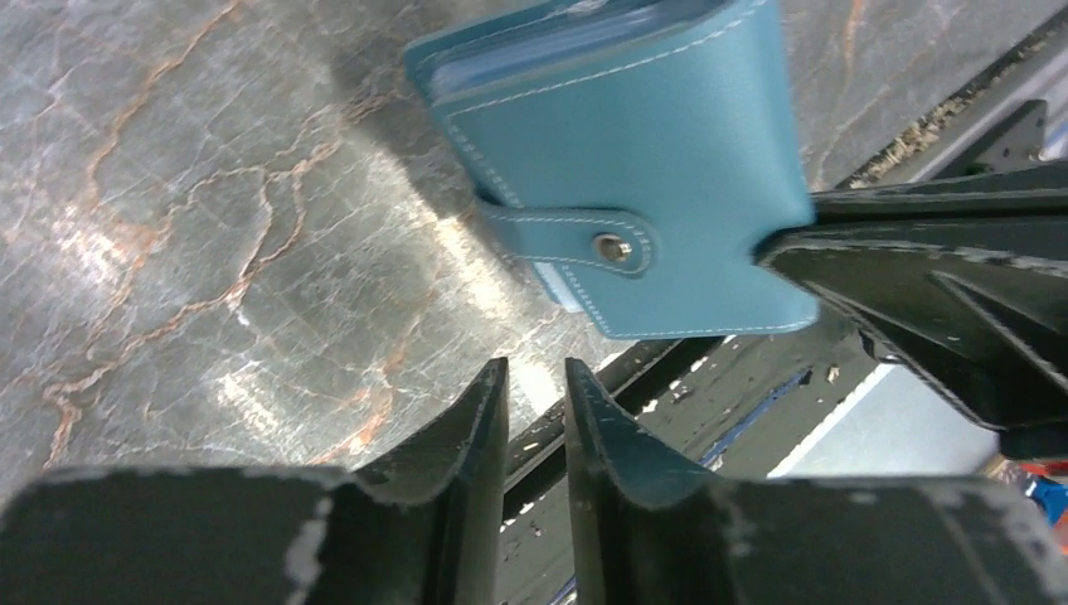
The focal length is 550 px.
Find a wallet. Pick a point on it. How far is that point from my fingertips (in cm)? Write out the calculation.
Where the fingertips would meet: at (535, 372), depth ≈ 14.9 cm
Wallet: at (610, 103), depth ≈ 10.4 cm
Ahead = object depth - fingertip depth = 10.4 - 14.9 = -4.5 cm
Right of the fingertips ≈ 1.5 cm
Down from the fingertips ≈ -5.7 cm
Straight-line distance = √(ahead² + right² + down²) = √((-4.5)² + 1.5² + (-5.7)²) = 7.4 cm
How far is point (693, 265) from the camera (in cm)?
14.2
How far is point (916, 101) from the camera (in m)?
0.296
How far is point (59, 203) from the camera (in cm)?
13.1
